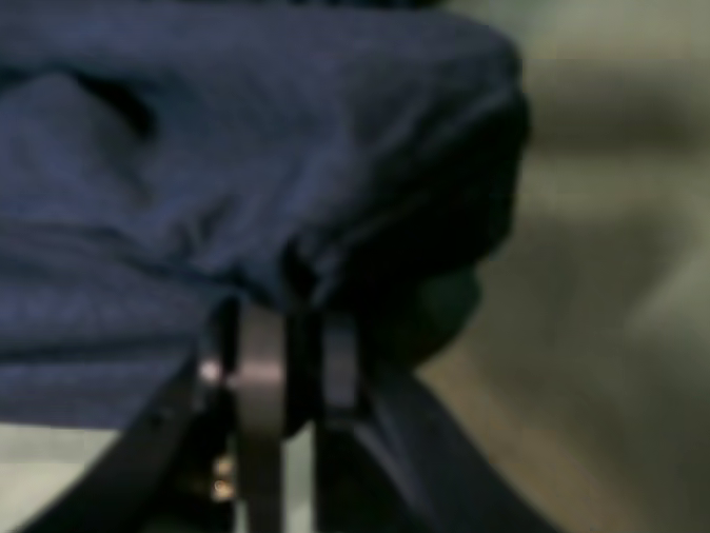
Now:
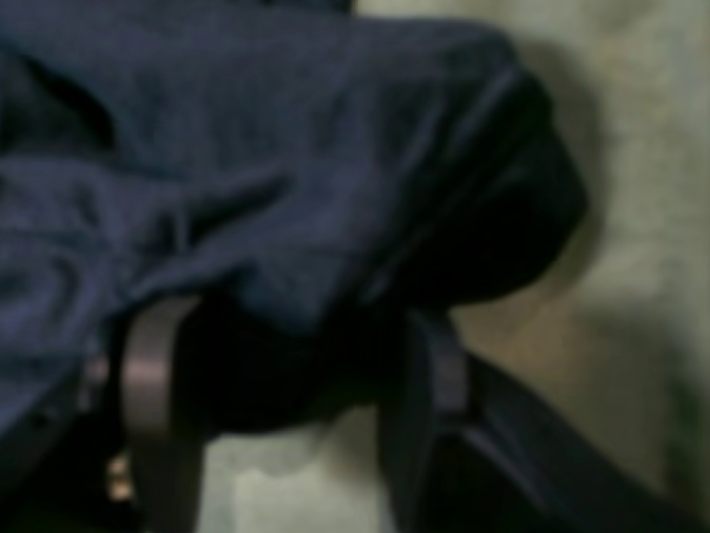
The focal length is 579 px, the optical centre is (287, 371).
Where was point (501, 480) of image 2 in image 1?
on the gripper
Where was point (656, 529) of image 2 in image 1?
on the gripper
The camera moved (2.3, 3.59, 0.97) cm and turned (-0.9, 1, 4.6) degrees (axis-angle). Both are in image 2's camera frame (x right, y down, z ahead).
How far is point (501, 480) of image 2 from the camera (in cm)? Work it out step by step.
In image 1: it moves with the camera, so can't triangulate
Estimated depth: about 7.0 cm
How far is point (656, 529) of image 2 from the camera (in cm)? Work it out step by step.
In image 1: it moves with the camera, so can't triangulate
Estimated depth: about 5.8 cm
